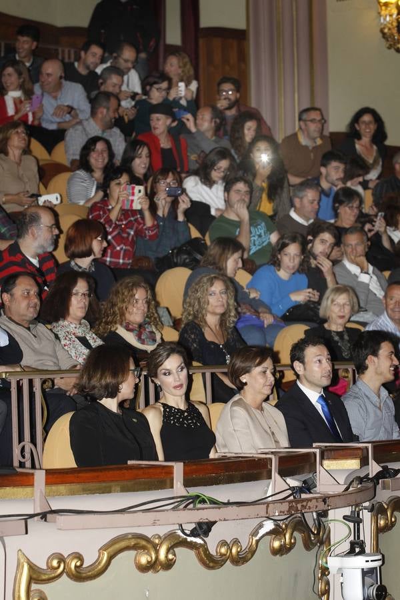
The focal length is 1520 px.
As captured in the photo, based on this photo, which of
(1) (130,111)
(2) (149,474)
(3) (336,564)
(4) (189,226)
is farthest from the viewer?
(1) (130,111)

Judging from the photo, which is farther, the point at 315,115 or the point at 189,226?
the point at 315,115

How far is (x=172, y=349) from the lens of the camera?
16.2 feet

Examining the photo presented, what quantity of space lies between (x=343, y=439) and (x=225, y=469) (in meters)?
1.69

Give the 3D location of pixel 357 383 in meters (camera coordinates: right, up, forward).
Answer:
(0.63, -0.33, 6.03)

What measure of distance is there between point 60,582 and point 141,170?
599cm

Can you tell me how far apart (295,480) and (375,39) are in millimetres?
10116

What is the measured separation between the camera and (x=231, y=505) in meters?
3.81

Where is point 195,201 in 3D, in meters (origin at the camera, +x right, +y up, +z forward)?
(-0.03, 0.63, 9.63)

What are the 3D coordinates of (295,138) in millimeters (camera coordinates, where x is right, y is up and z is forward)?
(716, 1218, 11439)

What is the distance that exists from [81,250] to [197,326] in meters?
0.86

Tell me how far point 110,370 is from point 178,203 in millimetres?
4699

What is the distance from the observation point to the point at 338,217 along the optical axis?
33.3 ft

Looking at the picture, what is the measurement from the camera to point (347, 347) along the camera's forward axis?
7.36 metres

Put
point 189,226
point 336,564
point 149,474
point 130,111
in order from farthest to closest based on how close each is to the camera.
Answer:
point 130,111
point 189,226
point 336,564
point 149,474

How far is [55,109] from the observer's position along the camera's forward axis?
1070cm

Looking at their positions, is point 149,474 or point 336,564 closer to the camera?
point 149,474

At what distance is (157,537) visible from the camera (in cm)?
370

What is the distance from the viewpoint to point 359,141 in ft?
39.7

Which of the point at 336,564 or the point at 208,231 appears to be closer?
the point at 336,564

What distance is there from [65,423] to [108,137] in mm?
5897

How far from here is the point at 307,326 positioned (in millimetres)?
7479

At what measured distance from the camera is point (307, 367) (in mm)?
5552
